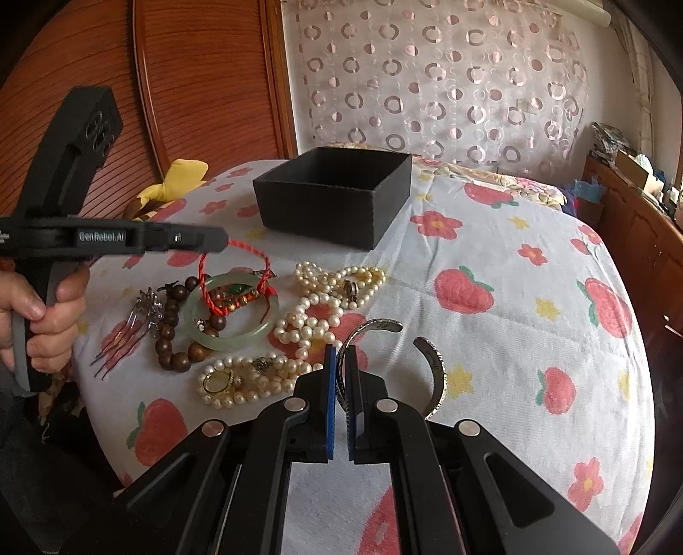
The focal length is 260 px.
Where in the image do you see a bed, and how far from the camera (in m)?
[504, 255], 0.215 m

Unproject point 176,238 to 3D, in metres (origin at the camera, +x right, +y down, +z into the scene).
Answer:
(-0.101, -0.030, 0.139)

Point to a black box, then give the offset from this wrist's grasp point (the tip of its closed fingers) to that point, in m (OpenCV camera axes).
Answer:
[337,200], offset (-0.004, -0.108, 0.077)

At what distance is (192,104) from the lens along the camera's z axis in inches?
27.35

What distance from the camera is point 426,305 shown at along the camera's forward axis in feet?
0.59

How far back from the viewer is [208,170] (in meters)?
0.90

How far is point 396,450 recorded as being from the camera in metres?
0.06

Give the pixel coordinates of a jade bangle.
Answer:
(232, 341)

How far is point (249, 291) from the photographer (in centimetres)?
19.7

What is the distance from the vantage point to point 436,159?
5.940 ft

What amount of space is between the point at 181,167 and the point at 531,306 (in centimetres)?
80.2

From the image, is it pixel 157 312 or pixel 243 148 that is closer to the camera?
pixel 157 312

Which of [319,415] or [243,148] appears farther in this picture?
[243,148]

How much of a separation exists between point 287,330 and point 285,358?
0.076 ft

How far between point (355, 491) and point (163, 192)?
0.80 m

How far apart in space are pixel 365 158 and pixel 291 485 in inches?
12.67

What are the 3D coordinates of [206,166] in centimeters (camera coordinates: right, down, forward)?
(-39.5, -35.9, 64.5)

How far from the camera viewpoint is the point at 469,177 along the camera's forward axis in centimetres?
104.6

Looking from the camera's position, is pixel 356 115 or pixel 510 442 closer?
pixel 510 442

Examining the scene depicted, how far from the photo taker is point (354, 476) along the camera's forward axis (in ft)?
0.34
